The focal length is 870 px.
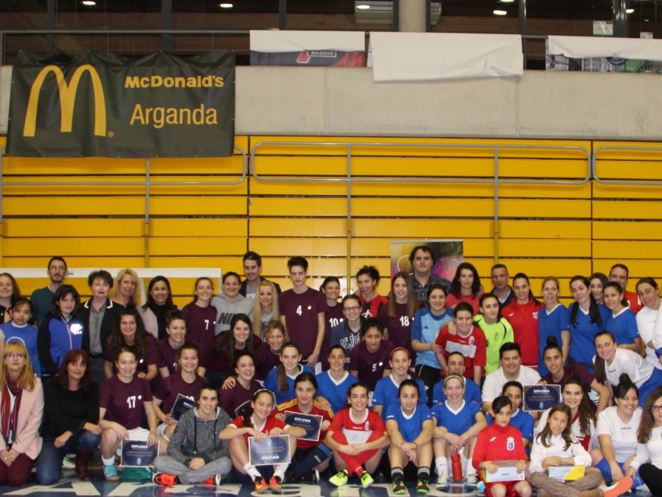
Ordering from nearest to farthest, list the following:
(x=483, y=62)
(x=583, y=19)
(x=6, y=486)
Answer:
(x=6, y=486)
(x=483, y=62)
(x=583, y=19)

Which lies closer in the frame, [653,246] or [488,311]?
[488,311]

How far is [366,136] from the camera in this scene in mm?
12364

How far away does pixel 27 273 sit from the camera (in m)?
12.5

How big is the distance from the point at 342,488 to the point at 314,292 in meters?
2.34

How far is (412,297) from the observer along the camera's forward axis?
31.6ft

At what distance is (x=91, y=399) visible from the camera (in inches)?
317

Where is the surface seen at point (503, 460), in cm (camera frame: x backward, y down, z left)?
(-705, 175, -143)

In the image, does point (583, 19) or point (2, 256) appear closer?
point (2, 256)

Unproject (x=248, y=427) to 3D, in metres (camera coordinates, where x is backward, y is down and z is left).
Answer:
(-7.57, 1.56, 0.72)

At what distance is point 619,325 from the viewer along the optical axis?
809cm

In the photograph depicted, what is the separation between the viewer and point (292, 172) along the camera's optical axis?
487 inches

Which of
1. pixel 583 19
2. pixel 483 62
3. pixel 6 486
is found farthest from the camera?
pixel 583 19

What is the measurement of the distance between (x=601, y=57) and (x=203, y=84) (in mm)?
5638

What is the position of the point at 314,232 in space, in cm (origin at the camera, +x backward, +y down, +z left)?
(-1234, -21, 22)

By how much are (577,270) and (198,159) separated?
5576mm

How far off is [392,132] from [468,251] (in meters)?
1.98

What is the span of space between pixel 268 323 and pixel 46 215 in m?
5.15

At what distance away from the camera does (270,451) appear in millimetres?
7438

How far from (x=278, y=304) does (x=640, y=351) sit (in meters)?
3.62

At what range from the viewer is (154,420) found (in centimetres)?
801

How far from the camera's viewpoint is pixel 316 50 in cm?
1247
